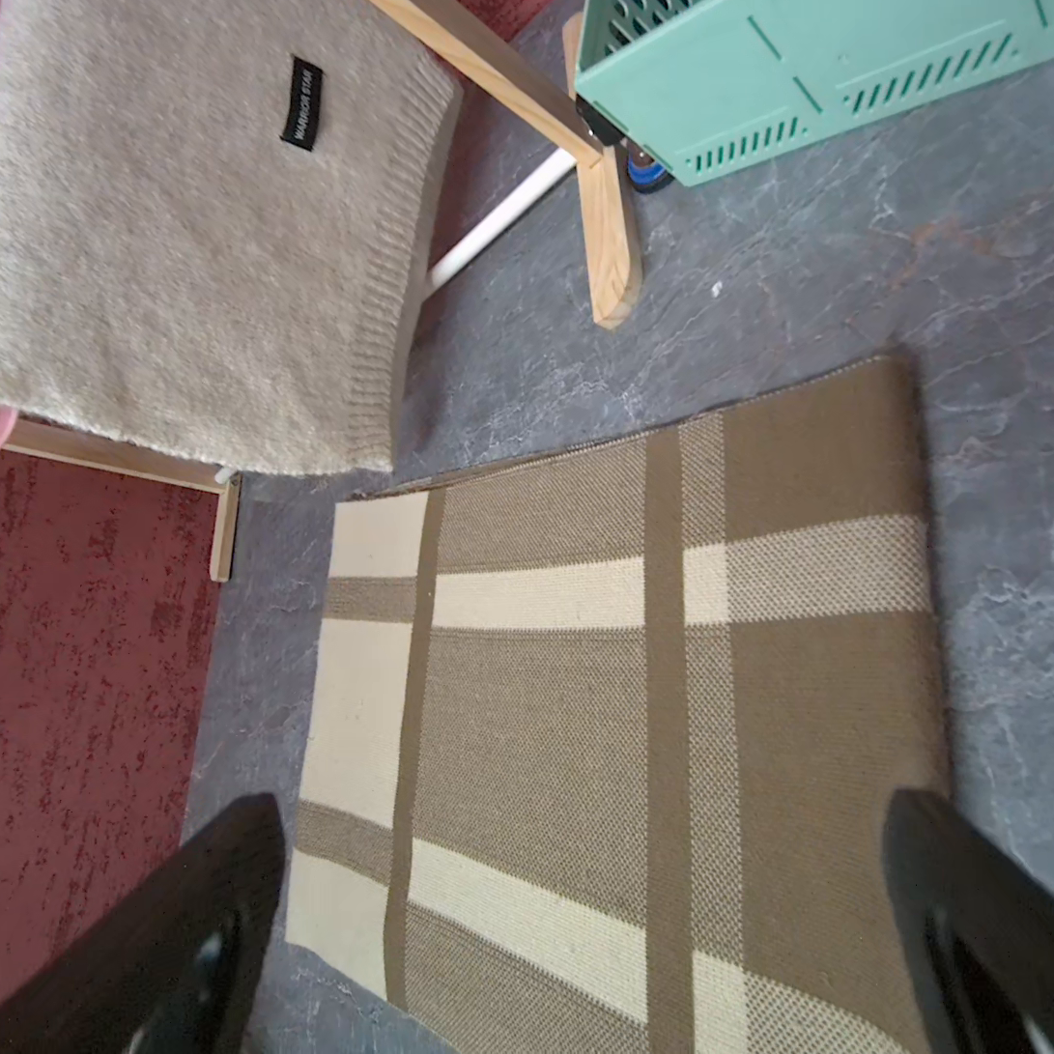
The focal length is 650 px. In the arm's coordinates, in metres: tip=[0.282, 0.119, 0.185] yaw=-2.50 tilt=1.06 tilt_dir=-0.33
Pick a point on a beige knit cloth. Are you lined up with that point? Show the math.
Beige knit cloth: at (188, 274)
Where the gripper would land if lowered straight down: (962, 771)
Error right in the picture ≈ -0.293 m
Error up in the picture ≈ 0.225 m
Picture right, in the arm's axes = (cos(yaw), sin(yaw)) = (cos(-2.50), sin(-2.50)) = (-0.801, -0.598)
Picture up, in the arm's axes = (-sin(yaw), cos(yaw)) = (0.598, -0.801)
Move = error right × picture right + error up × picture up = -0.293 × (-0.801, -0.598) + 0.225 × (0.598, -0.801) = (0.369, -0.005) m
Goal = tip + move = (0.282, 0.119) + (0.369, -0.005) = (0.651, 0.114) m
Length of the move = √(0.369² + (-0.005)²) = 0.369 m
Lined up (within 0.02 m)? 0.369 ≥ 0.02, so no
